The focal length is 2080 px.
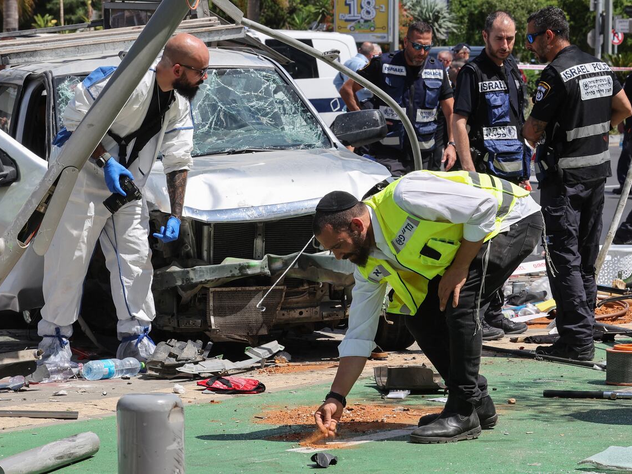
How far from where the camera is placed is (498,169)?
49.8ft

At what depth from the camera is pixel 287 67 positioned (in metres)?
31.7

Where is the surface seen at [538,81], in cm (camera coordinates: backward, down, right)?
(-1344, -100, 144)

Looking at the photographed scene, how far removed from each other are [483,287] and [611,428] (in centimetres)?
90

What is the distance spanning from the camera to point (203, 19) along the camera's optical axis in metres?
17.0

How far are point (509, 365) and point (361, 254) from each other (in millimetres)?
4614

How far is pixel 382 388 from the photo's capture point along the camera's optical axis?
11.4 meters

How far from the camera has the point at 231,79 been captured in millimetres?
15524

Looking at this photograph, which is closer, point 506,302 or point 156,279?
point 156,279

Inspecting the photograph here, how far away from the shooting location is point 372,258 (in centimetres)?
892

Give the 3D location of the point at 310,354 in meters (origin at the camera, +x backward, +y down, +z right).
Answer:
(-14.51, 0.82, -0.04)

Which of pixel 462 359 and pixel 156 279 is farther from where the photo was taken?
pixel 156 279

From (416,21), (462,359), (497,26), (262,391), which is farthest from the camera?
(416,21)

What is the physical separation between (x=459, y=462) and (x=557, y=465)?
439mm

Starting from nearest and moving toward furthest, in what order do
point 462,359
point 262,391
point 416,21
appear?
1. point 462,359
2. point 262,391
3. point 416,21

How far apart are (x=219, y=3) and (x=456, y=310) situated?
434 cm

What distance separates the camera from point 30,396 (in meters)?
12.0

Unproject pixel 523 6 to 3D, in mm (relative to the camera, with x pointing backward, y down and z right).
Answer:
(-79167, -8758, 7893)

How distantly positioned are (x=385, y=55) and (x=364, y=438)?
329 inches

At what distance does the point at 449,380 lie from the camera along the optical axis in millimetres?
9292

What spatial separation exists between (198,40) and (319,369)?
2298 millimetres

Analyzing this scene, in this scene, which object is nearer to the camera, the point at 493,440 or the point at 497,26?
the point at 493,440

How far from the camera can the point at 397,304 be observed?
31.1ft
